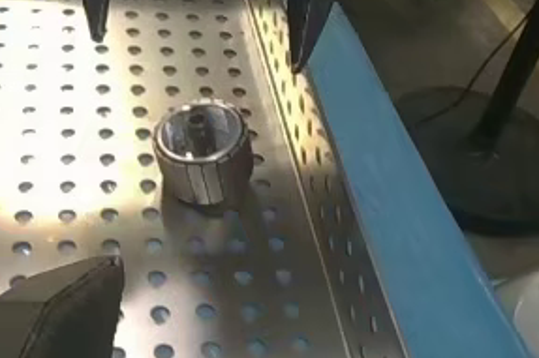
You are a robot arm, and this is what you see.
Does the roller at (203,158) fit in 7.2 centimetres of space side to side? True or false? True.
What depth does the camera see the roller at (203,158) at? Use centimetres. 26 centimetres.
